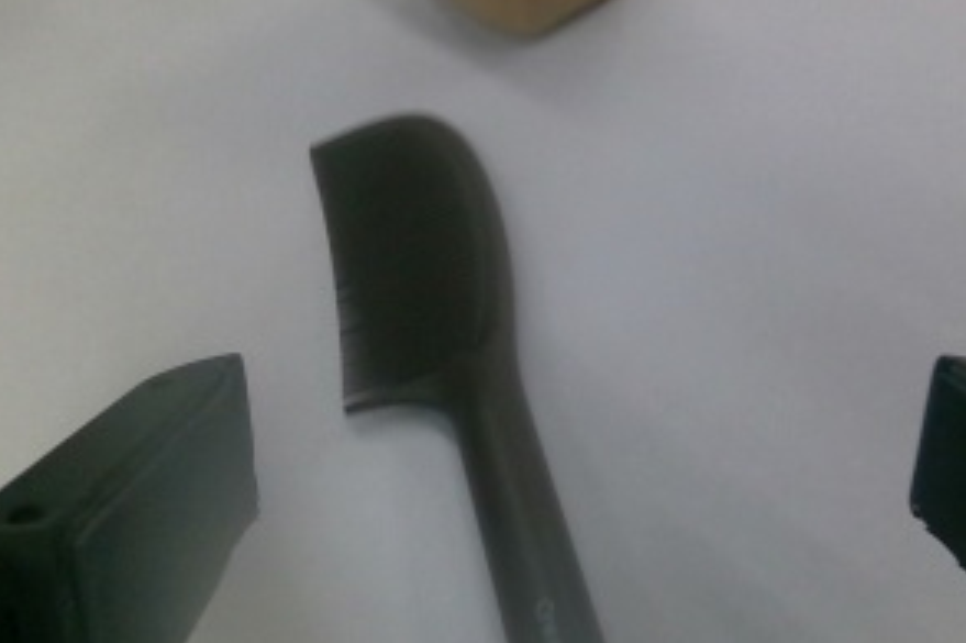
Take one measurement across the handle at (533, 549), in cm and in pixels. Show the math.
Real span: about 1.8 cm
Endpoints: (490, 563), (569, 539)
Apparent span = sqrt((569 - 490)^2 + (563 - 539)^2) = 83 px
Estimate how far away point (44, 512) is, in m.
0.060
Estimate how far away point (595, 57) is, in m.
0.248
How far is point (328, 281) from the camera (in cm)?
21.3
